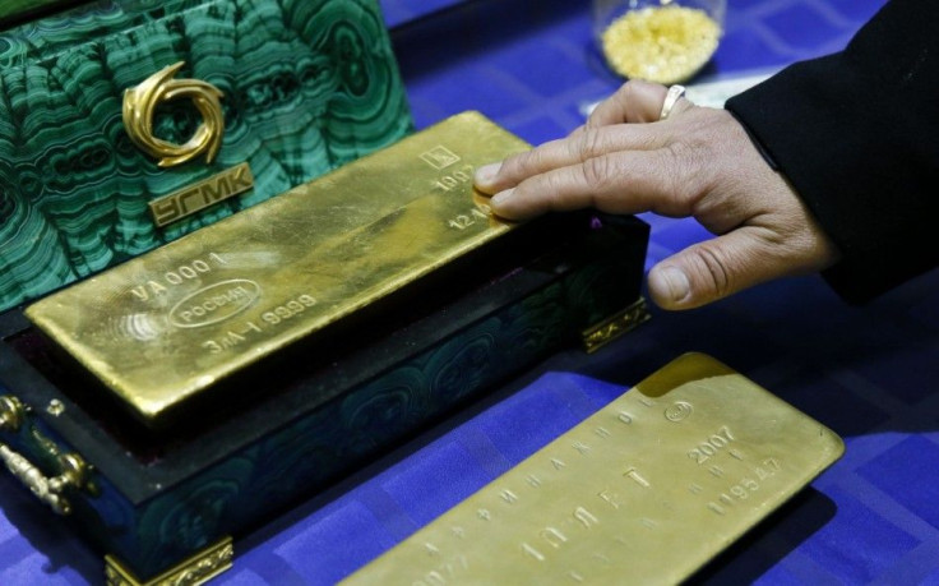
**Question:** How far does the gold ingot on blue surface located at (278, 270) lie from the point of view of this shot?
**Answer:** 74.7 cm.

